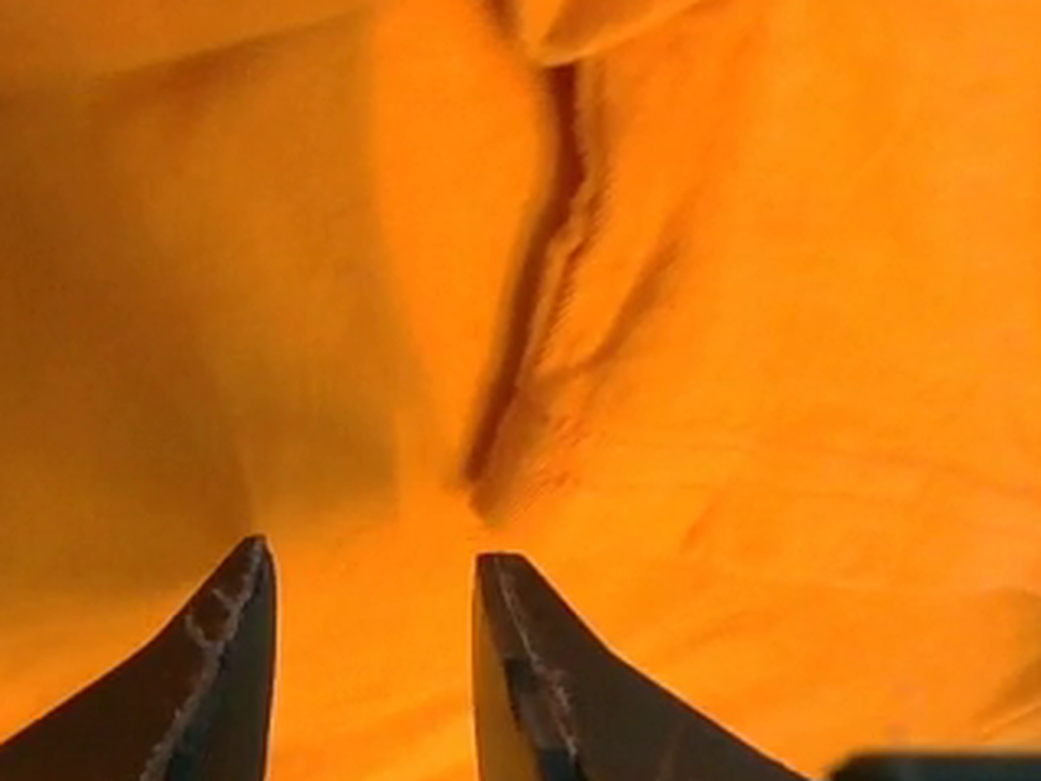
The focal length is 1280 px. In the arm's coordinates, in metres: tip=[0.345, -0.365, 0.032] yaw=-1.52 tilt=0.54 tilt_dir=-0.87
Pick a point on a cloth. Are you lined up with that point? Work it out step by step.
Cloth: pixel (779, 131)
Where the gripper would land: (344, 521)
Offset right in the picture ≈ 0.056 m
Offset up in the picture ≈ 0.042 m
Picture right, in the arm's axes = (cos(yaw), sin(yaw)) = (cos(-1.52), sin(-1.52)) = (0.051, -0.999)
Picture up, in the arm's axes = (-sin(yaw), cos(yaw)) = (0.999, 0.051)
Move = offset right × picture right + offset up × picture up = 0.056 × (0.051, -0.999) + 0.042 × (0.999, 0.051) = (0.045, -0.054) m
Goal = tip + move = (0.345, -0.365) + (0.045, -0.054) = (0.390, -0.419) m
Distance to move = √(0.045² + (-0.054)²) = 0.070 m
Lined up (within 0.02 m)? 0.070 ≥ 0.02, so no
